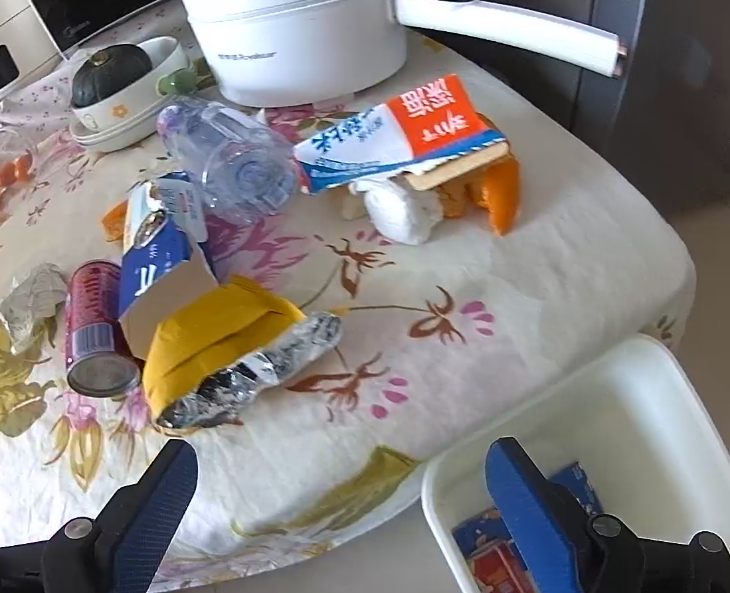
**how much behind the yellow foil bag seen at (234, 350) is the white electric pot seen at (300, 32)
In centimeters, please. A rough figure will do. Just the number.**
9

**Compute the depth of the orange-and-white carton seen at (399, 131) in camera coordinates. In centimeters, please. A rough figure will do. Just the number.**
26

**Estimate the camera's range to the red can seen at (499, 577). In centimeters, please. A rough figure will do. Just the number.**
33

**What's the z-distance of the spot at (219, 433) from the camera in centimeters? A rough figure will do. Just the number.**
21

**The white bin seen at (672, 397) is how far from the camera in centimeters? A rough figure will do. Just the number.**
25

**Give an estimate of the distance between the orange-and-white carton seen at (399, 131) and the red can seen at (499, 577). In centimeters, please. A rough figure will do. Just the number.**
42

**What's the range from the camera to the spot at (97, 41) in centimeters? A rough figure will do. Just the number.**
42

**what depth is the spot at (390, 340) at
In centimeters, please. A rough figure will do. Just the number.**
23

